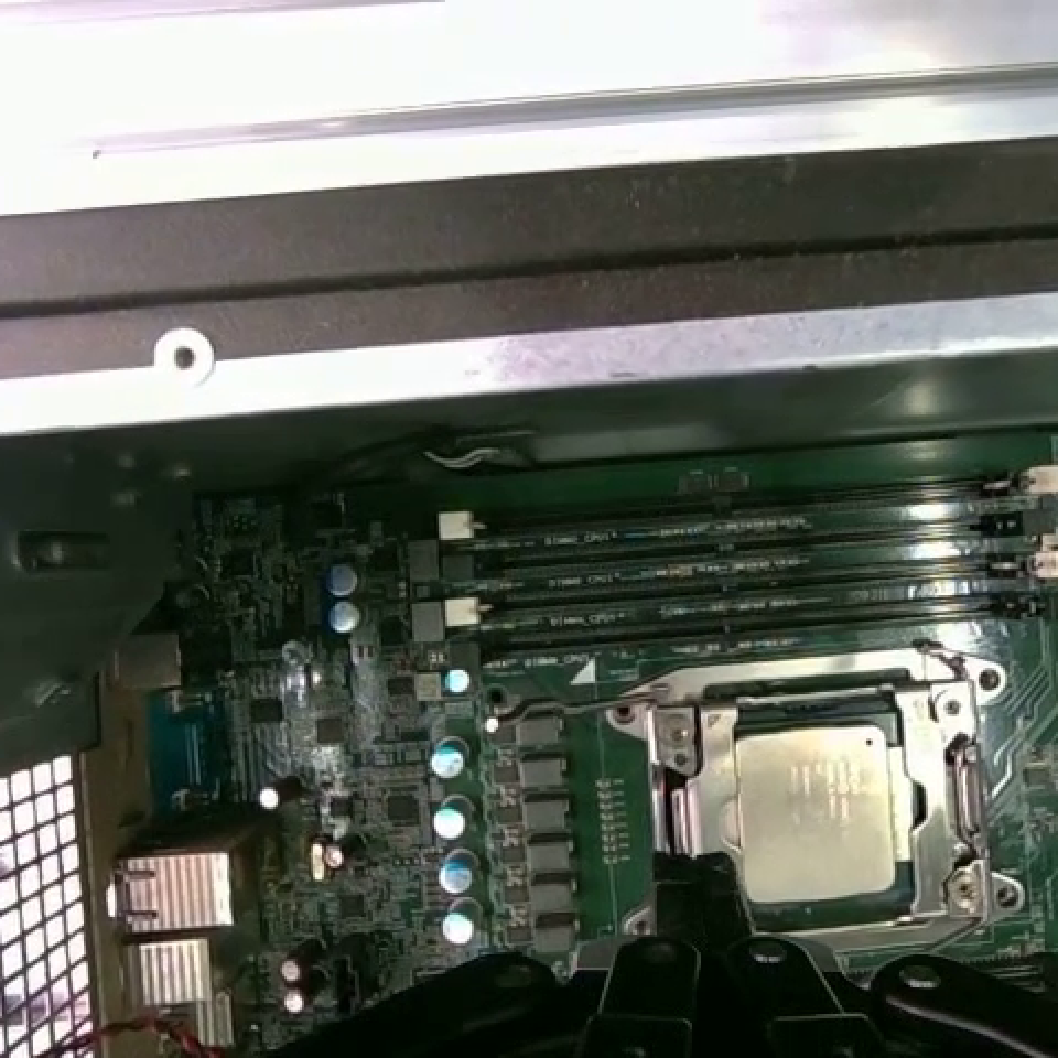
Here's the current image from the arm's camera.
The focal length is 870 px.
The width across the cpu works out to 3.8 cm.
The cover has a depth from the camera of 21.7 cm.
The cpu is at a depth of 21.4 cm.
